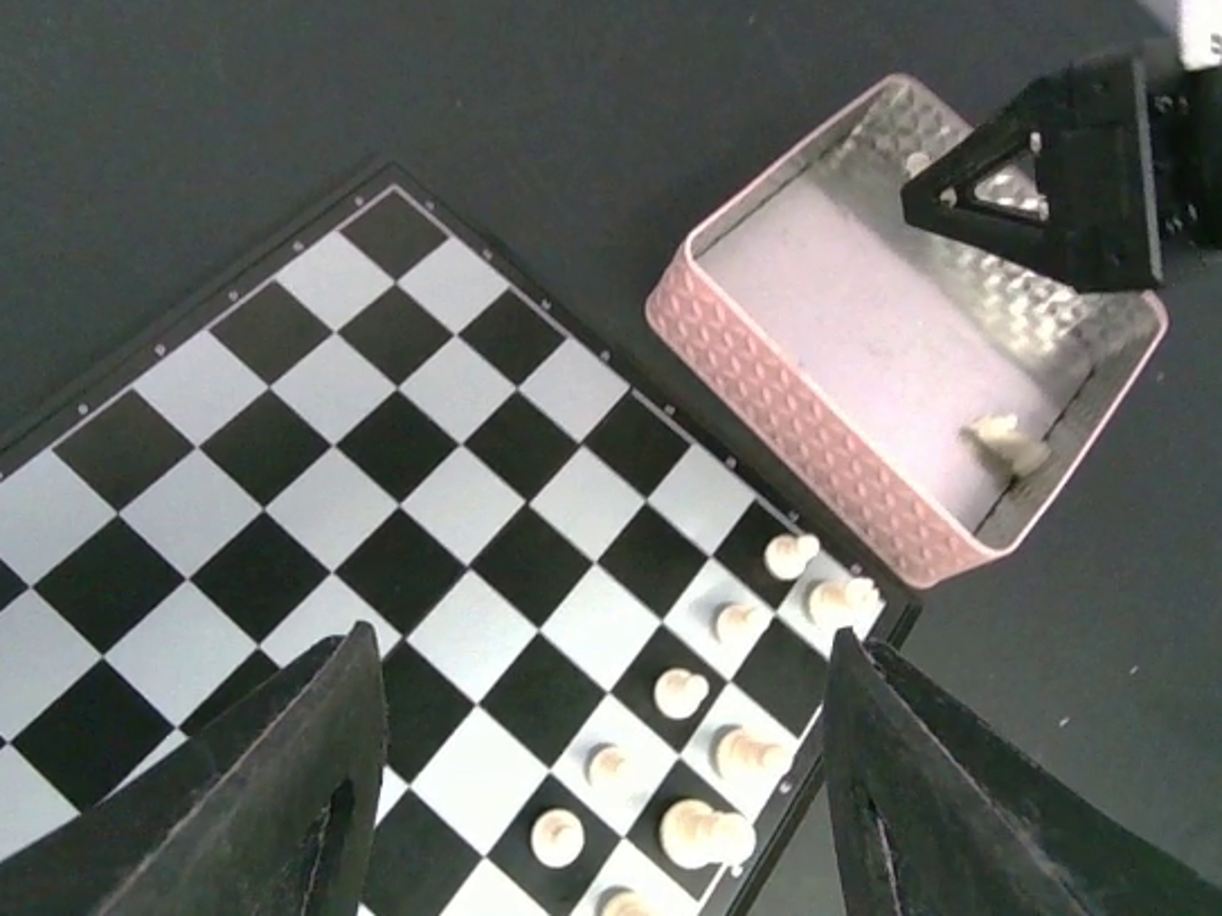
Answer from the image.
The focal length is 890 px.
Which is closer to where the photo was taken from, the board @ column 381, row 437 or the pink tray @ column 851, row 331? board
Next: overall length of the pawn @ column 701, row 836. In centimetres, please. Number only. 2.9
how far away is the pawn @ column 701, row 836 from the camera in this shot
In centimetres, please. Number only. 27.6
